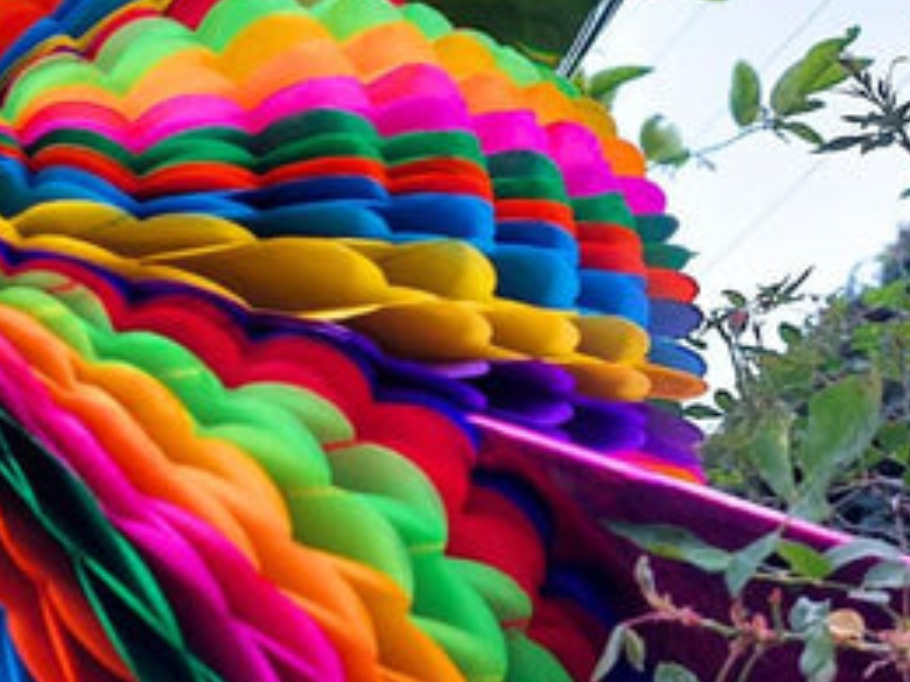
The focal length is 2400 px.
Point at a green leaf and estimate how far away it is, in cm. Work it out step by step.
Location: (838, 428)
Endpoints: (806, 484), (869, 375)
Size in the image = √((869 − 806)² + (484 − 375)²) = 126 px
Actual size ≈ 5.5 cm
Distance = focal length × actual size ÷ size in the image = 2400 × 5.5 ÷ 126 = 104.8 cm
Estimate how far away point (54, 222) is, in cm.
103.2
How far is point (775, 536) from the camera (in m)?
0.950
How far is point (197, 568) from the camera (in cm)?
92.7
